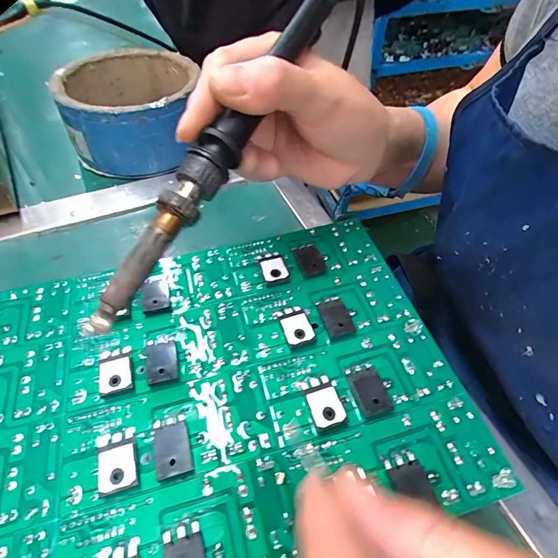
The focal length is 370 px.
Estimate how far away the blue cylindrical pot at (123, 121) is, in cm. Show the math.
Endpoints: (48, 82), (196, 82)
Real size ≈ 13.3 cm
Size in the image = 196 - 48 = 148 px
Distance from the camera = focal length × real size / size in the image = 370 × 13.3 / 148 = 33.2 cm
